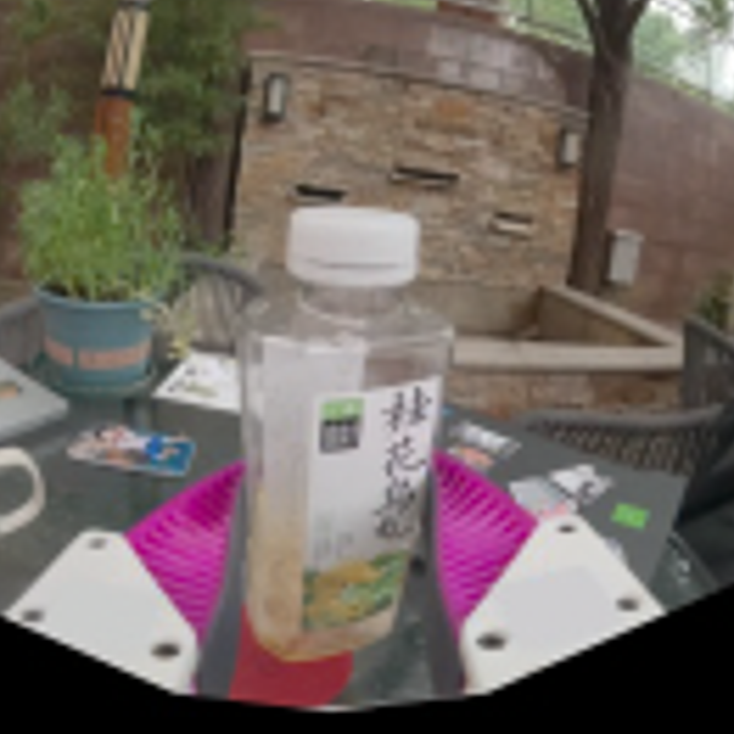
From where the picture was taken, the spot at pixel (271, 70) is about 269.7 centimeters away.
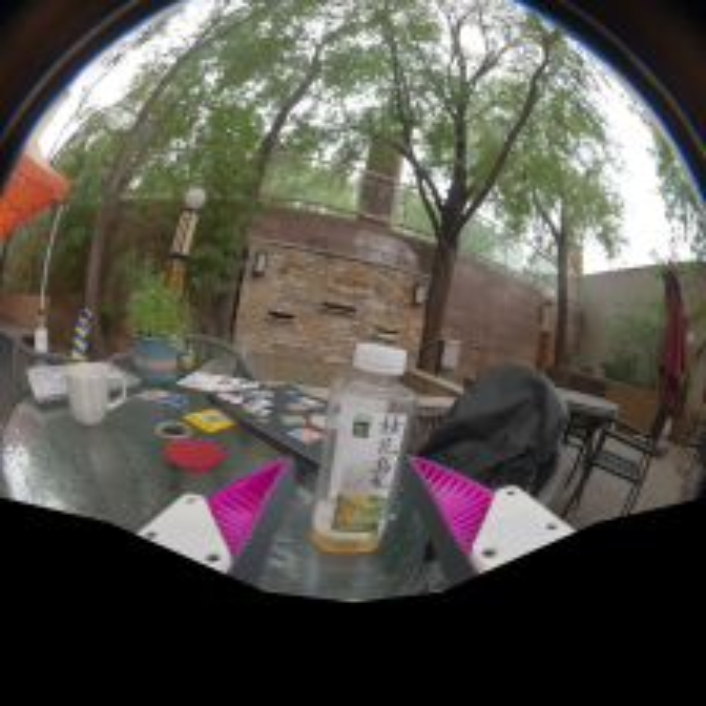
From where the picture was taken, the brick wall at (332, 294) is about 347.4 centimeters away.
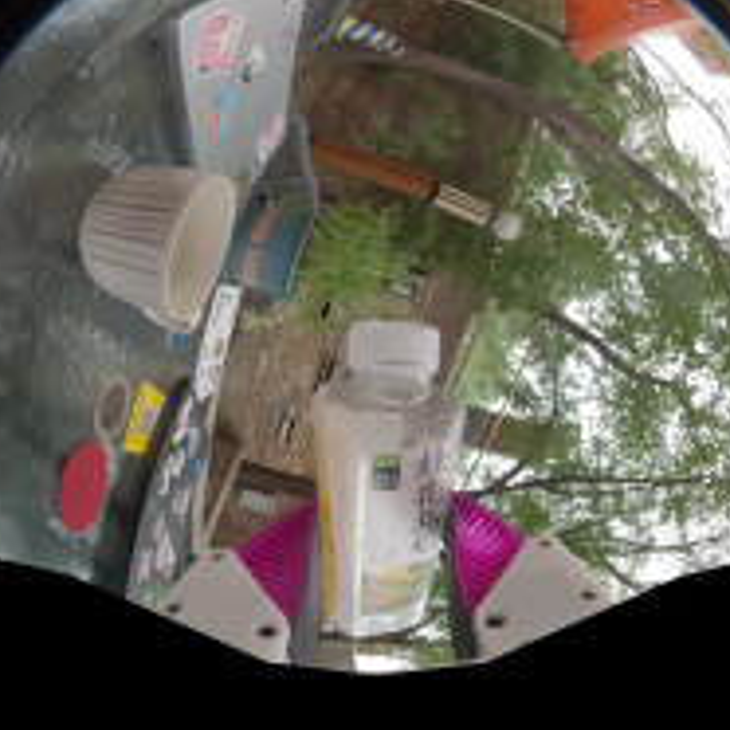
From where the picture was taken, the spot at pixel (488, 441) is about 396.4 centimeters away.
